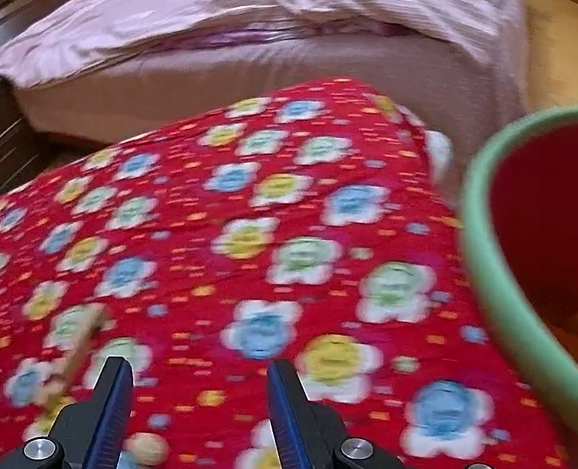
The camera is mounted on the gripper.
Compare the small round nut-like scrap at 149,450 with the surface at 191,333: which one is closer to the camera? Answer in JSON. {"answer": "small round nut-like scrap at 149,450"}
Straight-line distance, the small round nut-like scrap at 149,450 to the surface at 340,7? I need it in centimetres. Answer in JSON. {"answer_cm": 78.7}
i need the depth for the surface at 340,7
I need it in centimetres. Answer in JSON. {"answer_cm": 72.4}
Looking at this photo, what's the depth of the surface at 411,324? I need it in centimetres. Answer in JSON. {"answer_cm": 19.8}
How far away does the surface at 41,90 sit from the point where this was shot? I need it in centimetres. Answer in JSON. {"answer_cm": 139.0}
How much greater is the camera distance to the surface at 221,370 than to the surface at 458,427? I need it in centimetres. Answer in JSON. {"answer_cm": 4.8}
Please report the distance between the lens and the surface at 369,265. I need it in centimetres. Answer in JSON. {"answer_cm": 23.1}
